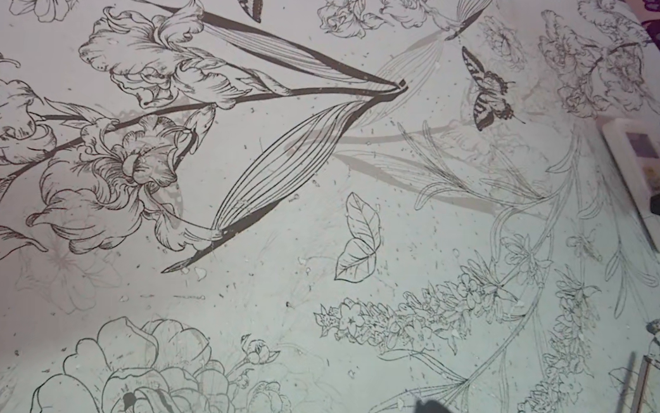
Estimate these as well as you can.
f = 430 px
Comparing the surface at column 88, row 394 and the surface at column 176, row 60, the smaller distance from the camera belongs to the surface at column 88, row 394.
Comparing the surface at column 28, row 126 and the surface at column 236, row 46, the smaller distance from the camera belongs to the surface at column 28, row 126.
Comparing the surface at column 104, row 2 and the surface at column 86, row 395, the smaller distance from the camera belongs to the surface at column 86, row 395.
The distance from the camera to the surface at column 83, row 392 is 0.196 metres.
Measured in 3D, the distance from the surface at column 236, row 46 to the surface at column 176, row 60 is 0.054 metres.
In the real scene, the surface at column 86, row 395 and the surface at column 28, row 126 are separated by 0.148 metres, point to point.
